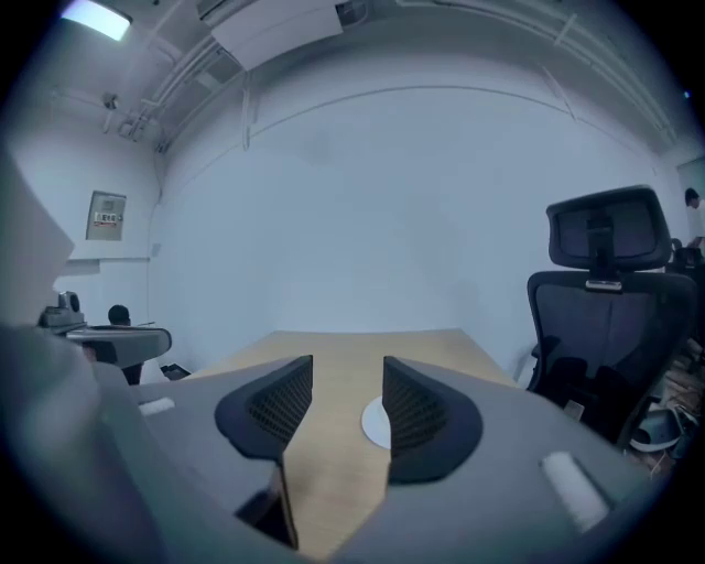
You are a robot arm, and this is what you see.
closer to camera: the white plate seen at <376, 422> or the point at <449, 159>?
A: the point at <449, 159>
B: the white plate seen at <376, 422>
B
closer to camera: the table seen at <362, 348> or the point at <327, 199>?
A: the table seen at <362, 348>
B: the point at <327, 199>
A
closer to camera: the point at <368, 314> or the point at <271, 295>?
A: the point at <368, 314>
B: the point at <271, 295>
A
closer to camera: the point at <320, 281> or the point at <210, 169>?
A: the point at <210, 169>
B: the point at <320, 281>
B
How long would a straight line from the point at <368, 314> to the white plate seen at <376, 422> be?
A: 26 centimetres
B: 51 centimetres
B
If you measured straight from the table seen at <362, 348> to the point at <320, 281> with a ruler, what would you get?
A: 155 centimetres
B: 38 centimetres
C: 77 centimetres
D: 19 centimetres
B
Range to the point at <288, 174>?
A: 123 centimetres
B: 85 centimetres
B
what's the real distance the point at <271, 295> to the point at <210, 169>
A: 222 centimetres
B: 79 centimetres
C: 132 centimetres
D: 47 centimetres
C
